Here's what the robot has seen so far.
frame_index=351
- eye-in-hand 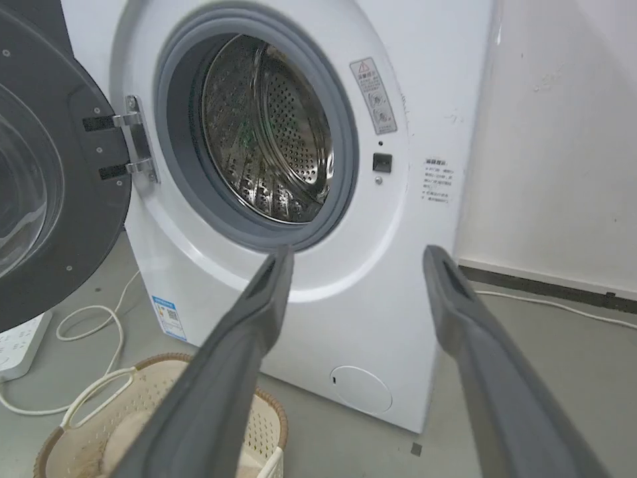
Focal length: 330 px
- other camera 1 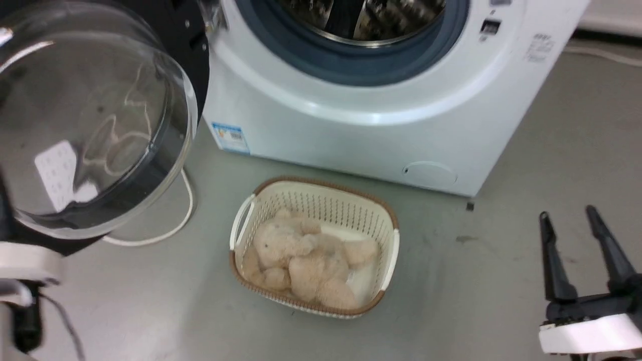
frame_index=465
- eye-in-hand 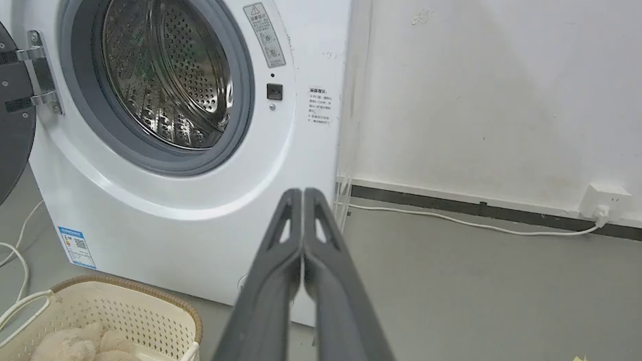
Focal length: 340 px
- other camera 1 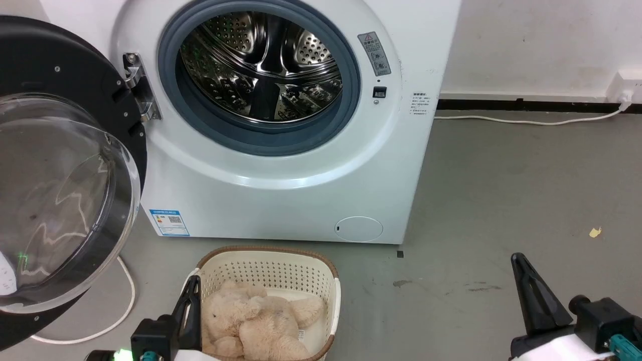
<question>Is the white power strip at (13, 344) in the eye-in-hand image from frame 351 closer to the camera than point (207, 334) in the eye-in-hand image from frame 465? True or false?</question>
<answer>false</answer>
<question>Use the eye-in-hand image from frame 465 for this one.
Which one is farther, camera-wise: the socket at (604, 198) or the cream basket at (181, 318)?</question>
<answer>socket</answer>
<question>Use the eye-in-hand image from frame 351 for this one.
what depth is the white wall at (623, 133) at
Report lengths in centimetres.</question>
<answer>61.5</answer>
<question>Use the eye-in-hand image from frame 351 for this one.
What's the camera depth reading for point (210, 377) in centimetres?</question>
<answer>6.8</answer>
